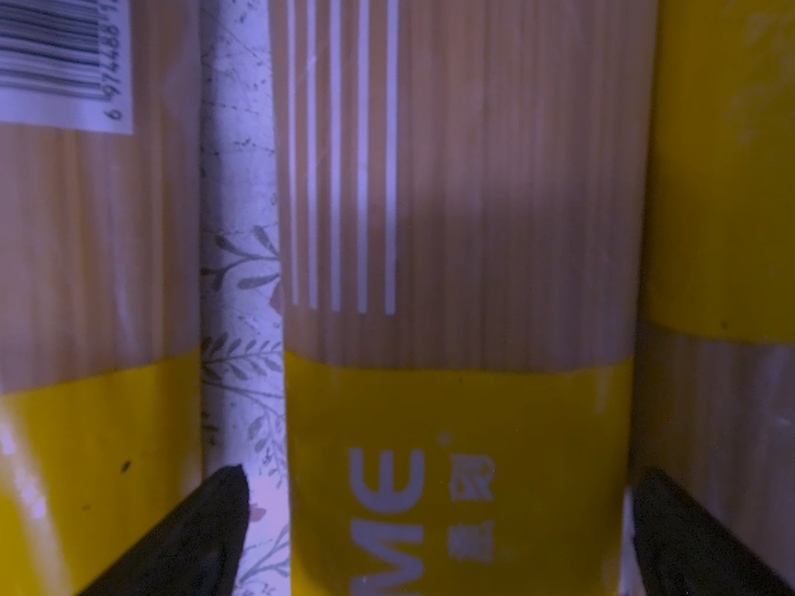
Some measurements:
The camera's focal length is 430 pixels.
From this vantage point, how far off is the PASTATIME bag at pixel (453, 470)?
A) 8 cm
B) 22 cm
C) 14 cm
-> A
